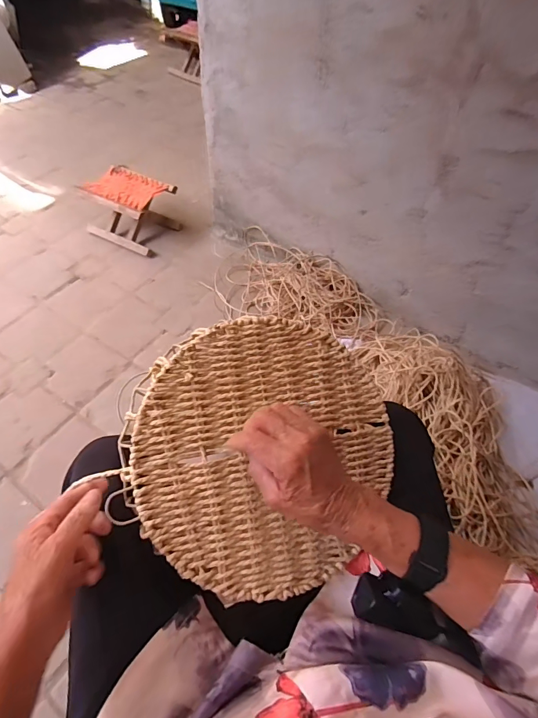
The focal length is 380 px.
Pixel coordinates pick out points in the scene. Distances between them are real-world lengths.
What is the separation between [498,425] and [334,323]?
56.4cm

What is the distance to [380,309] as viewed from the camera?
1358 mm

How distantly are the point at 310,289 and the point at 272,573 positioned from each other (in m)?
1.07

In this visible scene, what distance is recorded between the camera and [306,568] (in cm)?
40.2

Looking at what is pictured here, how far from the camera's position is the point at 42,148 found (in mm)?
1992

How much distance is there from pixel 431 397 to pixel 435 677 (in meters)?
0.84

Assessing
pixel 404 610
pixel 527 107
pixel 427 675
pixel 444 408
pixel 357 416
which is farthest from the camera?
pixel 444 408

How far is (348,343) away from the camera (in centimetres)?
122.2

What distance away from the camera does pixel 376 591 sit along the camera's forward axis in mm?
330

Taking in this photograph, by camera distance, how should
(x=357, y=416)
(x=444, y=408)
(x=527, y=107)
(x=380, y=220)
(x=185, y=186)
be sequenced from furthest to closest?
(x=185, y=186) > (x=380, y=220) > (x=444, y=408) > (x=527, y=107) > (x=357, y=416)

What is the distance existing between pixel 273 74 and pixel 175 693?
1.23 m

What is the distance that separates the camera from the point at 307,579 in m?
0.40

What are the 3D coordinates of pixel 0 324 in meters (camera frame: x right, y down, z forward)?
(-0.854, -0.110, 1.210)

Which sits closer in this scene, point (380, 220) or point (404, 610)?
point (404, 610)

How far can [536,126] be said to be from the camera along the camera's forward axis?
2.546ft

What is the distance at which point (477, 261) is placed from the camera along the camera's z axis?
105.8 centimetres

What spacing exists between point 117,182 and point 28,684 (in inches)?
58.91

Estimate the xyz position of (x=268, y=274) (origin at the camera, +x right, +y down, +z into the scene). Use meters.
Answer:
(-0.001, -0.309, 1.394)

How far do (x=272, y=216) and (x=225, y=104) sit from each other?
0.35 m

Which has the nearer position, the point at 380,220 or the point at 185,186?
the point at 380,220

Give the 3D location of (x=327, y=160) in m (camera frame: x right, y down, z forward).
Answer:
(0.165, -0.558, 1.080)

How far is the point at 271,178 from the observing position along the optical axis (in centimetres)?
124.2

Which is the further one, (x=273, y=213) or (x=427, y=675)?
(x=273, y=213)
